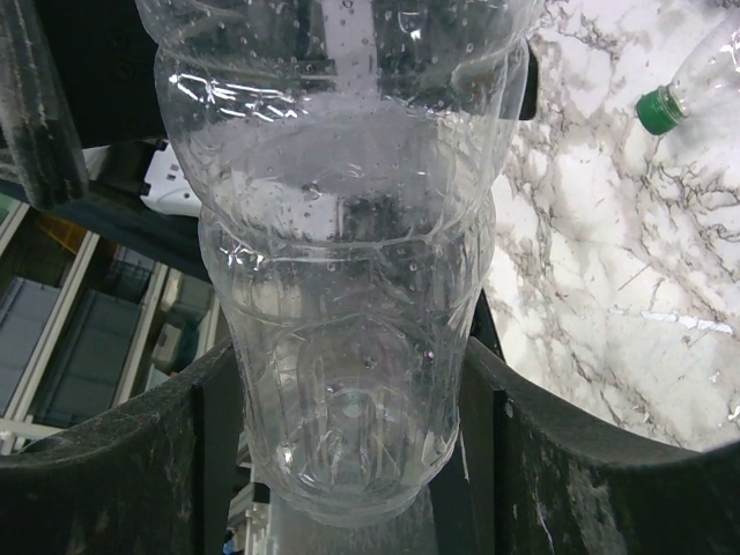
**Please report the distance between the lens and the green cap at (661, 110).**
35.5 centimetres.

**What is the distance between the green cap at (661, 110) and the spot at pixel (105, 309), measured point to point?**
226.1 centimetres.

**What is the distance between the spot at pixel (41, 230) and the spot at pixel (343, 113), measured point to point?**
269.0 centimetres.

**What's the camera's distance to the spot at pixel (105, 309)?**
215.4 centimetres.

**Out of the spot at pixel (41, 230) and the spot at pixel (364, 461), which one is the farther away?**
The spot at pixel (41, 230).

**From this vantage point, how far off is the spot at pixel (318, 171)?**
9.1 centimetres.

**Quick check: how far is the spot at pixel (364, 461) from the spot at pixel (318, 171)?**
7.1 centimetres.

